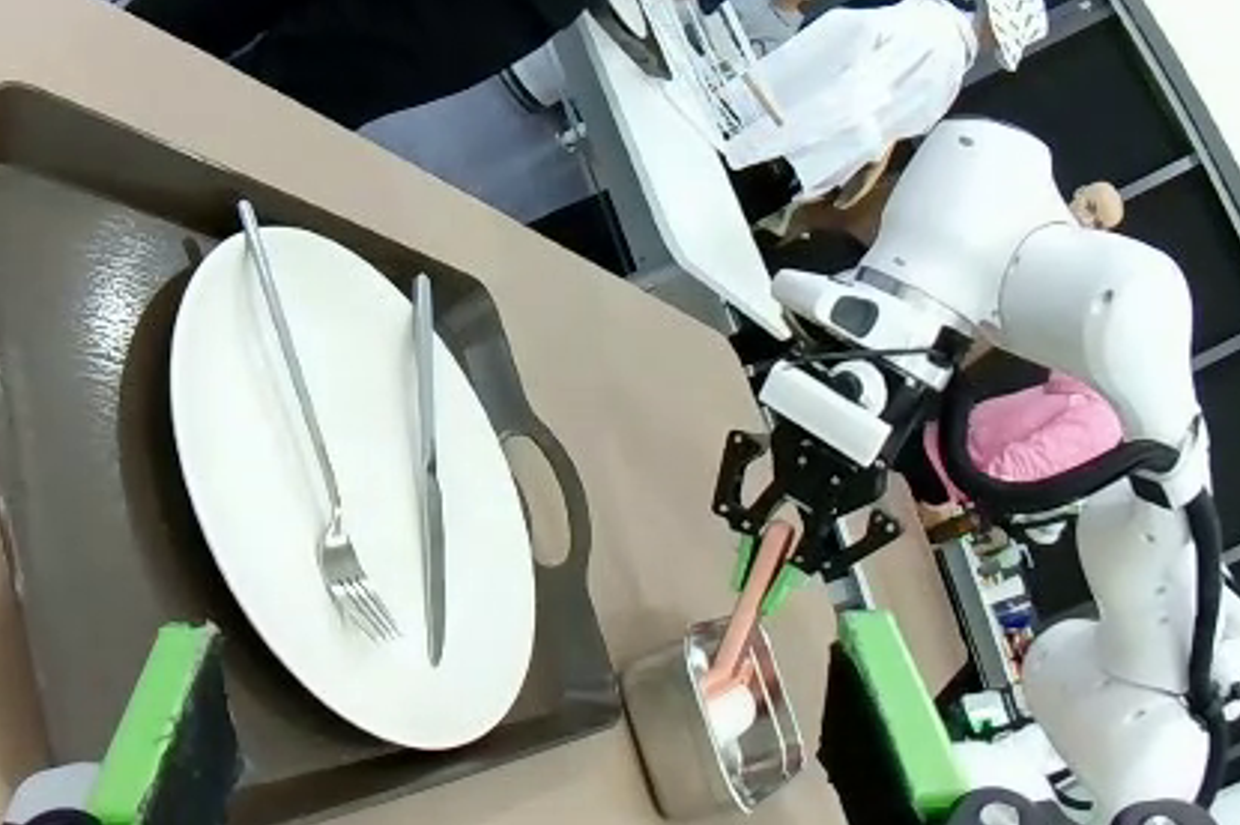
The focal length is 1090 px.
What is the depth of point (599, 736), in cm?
61.7
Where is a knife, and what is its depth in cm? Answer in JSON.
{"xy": [419, 291], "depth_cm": 59.3}
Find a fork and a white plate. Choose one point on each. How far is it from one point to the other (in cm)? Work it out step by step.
Fork: at (348, 584), depth ≈ 45.6 cm
White plate: at (249, 461), depth ≈ 43.4 cm
Gap across the image ≈ 6.6 cm
Depth gap = 45.6 - 43.4 = 2.2 cm
Distance = √(gap across the image² + depth gap²) = √(6.6² + 2.2²) = 7.0 cm
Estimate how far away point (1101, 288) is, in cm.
58.1
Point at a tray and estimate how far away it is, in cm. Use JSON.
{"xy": [94, 222], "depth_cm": 42.6}
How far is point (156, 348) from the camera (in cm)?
43.0
